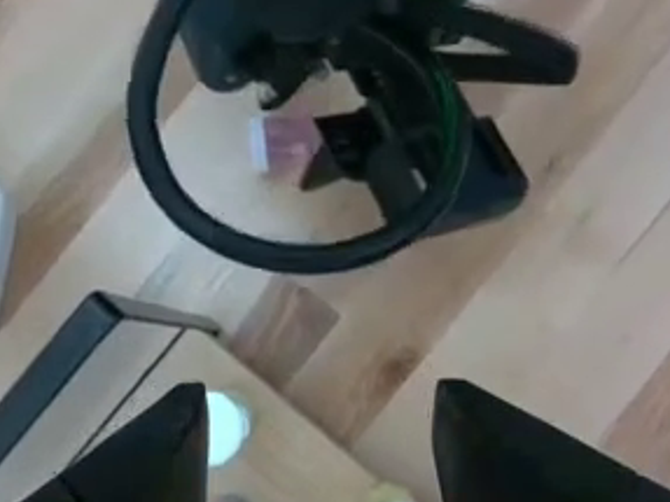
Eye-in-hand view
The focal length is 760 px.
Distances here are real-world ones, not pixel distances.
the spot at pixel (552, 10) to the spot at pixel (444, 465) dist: 33.8 cm
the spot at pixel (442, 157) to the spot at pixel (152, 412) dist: 18.6 cm
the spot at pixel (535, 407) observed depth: 36.9 cm
